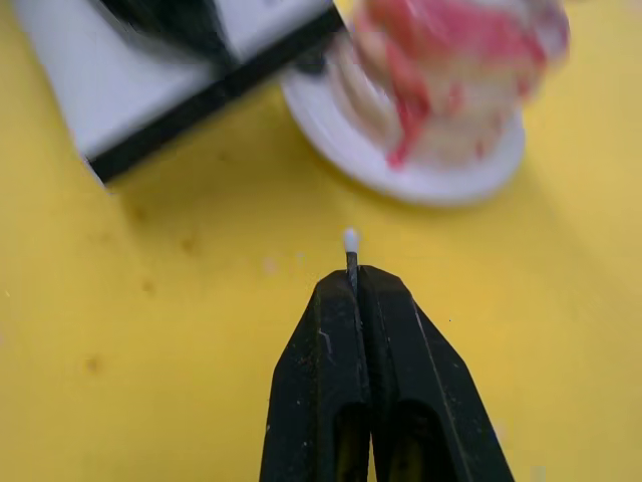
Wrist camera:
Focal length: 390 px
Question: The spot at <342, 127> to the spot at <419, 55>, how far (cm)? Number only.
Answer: 4.4

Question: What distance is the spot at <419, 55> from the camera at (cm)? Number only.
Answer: 13.0

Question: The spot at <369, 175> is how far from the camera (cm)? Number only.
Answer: 15.7

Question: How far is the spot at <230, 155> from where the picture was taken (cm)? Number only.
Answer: 16.1

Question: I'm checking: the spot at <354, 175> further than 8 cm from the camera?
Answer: Yes.

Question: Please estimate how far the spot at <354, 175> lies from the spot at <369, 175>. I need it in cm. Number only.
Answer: 0.6

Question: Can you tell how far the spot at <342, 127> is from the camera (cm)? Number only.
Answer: 16.4

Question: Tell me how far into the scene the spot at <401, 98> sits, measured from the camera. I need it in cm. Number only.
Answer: 14.5

